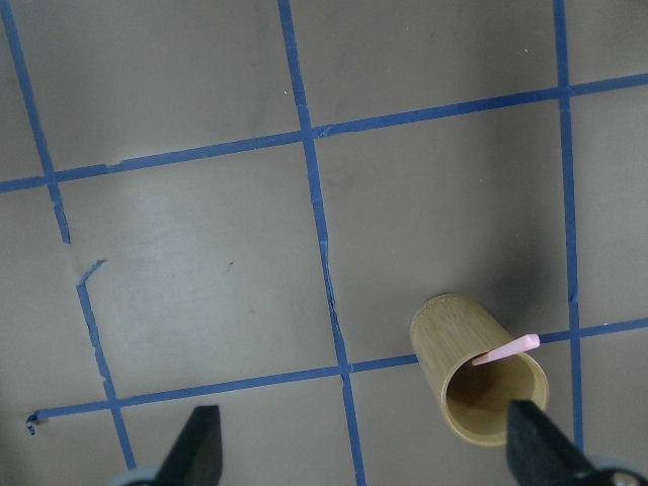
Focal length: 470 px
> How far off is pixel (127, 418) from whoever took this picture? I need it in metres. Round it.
0.50
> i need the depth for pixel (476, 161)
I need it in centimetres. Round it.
44
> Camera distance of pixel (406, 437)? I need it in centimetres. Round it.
50
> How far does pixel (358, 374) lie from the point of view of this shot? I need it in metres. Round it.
0.49
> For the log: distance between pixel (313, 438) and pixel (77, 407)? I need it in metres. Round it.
0.25
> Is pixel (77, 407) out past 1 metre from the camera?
no
